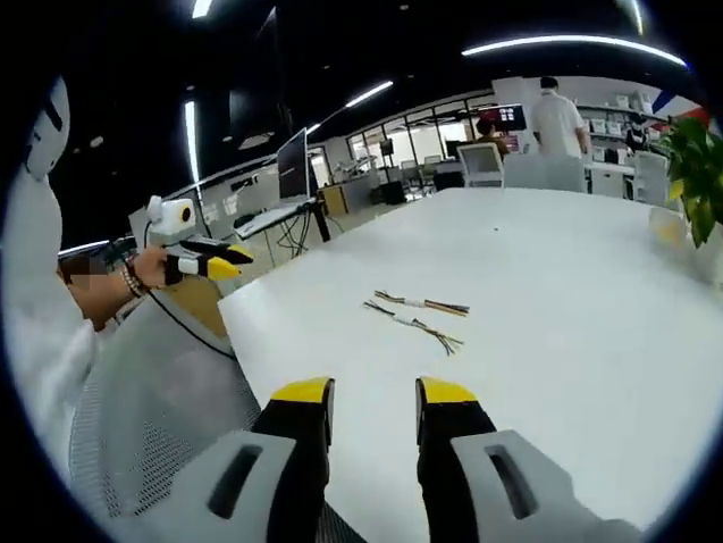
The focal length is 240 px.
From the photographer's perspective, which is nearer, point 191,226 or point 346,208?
point 191,226

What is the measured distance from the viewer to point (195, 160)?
12.592ft

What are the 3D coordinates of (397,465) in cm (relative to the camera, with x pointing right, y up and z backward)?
(2.8, -15.7, -14.7)

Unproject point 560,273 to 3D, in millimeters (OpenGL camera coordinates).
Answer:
(320, -1, -292)

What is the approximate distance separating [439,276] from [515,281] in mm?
132

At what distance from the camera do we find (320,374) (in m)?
0.269

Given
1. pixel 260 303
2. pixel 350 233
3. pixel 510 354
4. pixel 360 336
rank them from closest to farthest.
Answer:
pixel 510 354 < pixel 360 336 < pixel 260 303 < pixel 350 233

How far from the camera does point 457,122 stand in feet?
13.856

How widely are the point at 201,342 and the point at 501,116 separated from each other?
152.19 inches

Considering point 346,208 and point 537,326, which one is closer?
point 537,326

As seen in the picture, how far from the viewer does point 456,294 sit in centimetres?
33.8

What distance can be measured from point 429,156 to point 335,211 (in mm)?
2532

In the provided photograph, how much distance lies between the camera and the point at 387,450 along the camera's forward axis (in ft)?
0.534

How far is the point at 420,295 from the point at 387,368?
0.482 ft

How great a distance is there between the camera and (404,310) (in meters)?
0.341

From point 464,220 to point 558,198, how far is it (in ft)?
1.500

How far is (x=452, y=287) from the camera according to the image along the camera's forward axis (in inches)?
14.05

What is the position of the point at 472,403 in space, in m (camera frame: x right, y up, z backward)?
(0.040, -0.048, -0.071)

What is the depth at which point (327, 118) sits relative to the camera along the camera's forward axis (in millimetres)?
4642

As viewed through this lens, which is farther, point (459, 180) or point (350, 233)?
point (459, 180)

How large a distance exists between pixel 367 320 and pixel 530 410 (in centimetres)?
24.8

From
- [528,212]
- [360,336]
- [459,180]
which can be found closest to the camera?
[360,336]

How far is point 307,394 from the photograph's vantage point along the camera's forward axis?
0.289 feet
